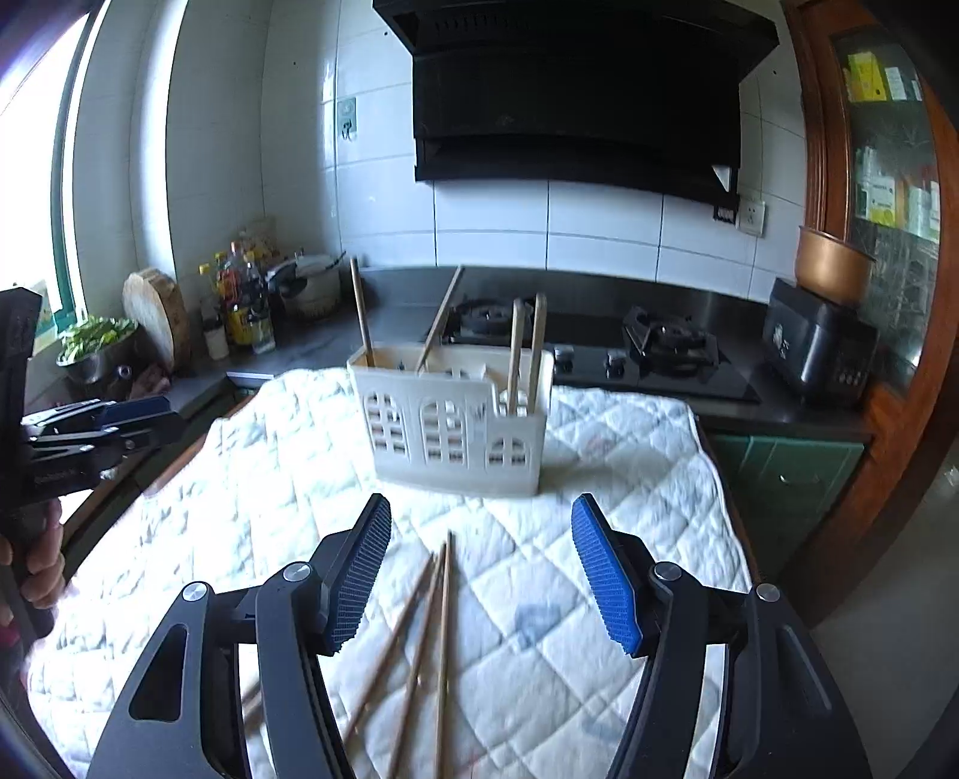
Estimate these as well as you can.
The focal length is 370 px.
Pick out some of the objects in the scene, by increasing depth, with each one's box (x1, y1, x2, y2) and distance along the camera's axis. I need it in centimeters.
- white quilted cloth: [28, 369, 749, 779]; 21.0 cm
- white plastic utensil holder: [347, 344, 553, 497]; 34.7 cm
- black gas stove: [443, 300, 759, 402]; 74.7 cm

